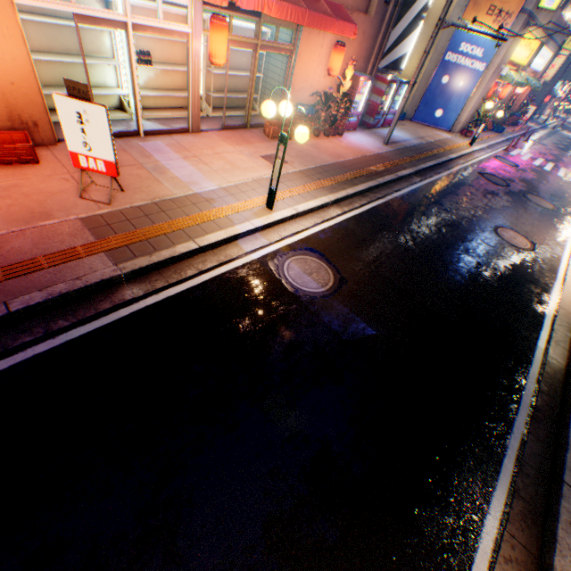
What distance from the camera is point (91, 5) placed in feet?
22.6

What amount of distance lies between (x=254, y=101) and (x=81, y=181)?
28.5ft

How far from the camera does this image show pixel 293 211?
22.8 feet

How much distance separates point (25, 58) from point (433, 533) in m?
9.95

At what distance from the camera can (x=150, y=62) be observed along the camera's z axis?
8031 millimetres

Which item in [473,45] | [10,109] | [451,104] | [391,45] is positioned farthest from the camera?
[451,104]

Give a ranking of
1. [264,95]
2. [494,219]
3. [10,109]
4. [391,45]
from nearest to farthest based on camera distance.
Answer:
[10,109]
[494,219]
[264,95]
[391,45]

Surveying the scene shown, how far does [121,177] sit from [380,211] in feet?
22.4

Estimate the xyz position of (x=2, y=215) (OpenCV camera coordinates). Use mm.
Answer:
(-4701, -1162, 4738)

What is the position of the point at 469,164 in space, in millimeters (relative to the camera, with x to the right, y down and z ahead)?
(9473, -6216, 14680)

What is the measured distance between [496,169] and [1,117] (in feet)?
64.2

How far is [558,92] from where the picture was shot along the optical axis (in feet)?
123

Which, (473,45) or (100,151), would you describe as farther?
(473,45)

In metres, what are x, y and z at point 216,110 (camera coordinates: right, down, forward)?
(-2.56, -6.49, 10.57)

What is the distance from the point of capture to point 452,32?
48.4 feet

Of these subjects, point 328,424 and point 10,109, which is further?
point 10,109

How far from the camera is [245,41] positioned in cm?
826

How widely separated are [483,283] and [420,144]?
10.4 metres

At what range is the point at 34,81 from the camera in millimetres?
5703

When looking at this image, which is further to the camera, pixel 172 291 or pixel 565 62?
pixel 565 62

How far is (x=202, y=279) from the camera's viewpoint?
16.5 feet

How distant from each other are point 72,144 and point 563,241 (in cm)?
1469

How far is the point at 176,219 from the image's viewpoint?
5684mm
